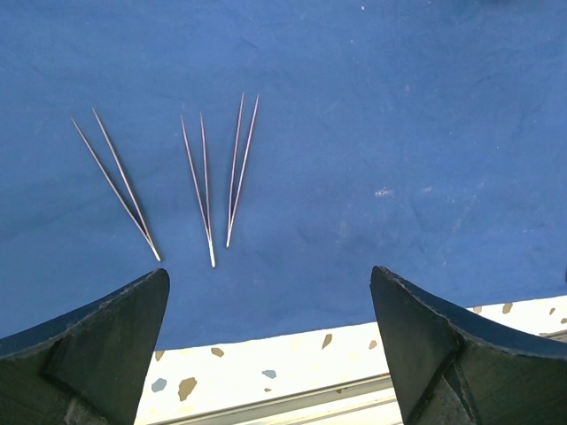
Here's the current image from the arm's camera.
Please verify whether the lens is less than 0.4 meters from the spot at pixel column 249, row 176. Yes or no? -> yes
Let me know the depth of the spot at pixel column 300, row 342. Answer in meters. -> It's 0.344 meters away.
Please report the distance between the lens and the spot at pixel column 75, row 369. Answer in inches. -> 3.2 inches, roughly.
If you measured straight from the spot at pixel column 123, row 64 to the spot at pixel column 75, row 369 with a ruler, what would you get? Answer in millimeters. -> Straight line: 255 millimeters.
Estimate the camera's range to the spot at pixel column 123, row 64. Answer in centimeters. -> It's 26.8 centimeters away.
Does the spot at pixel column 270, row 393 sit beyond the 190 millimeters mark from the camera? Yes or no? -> yes
